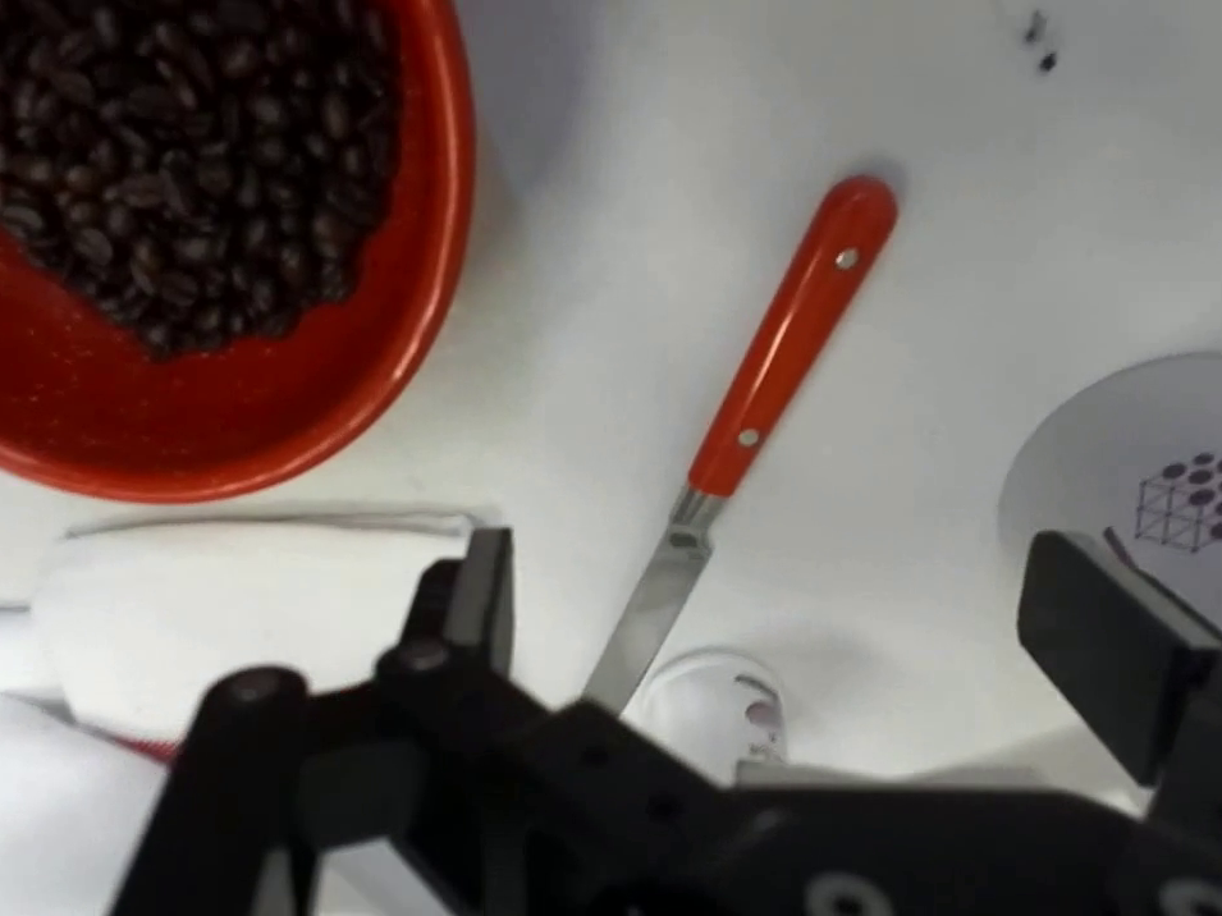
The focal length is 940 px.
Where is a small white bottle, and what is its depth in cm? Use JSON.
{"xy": [714, 710], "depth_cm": 30.2}
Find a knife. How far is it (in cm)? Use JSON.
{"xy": [786, 353], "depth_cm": 23.4}
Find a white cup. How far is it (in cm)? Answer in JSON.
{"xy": [1212, 494], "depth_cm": 19.8}
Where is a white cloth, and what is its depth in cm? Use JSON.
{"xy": [253, 598], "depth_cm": 28.9}
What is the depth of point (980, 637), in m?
0.282
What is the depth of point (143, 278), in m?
0.233
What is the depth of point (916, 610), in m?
0.279
